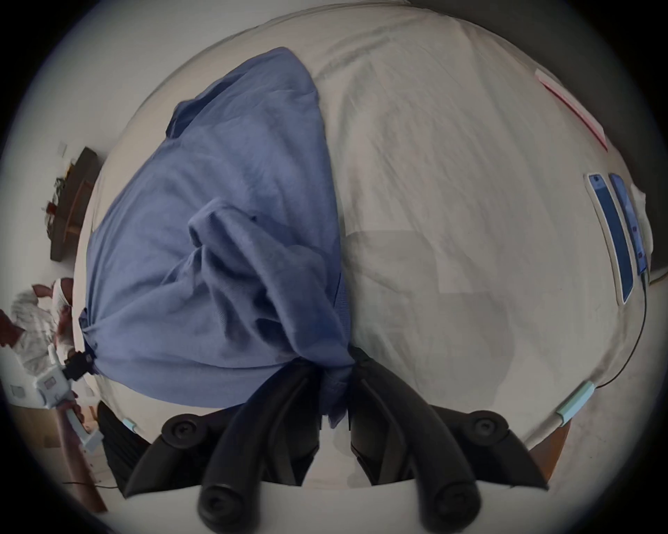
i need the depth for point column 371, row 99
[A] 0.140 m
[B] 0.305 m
[A]
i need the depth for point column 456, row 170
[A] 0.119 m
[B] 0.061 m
[A]
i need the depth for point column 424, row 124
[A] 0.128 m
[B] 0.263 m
[A]
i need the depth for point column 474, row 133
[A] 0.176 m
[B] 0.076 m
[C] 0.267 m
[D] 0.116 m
[D]
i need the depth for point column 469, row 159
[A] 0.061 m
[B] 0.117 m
[B]
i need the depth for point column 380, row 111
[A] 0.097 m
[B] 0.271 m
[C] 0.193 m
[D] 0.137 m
[D]
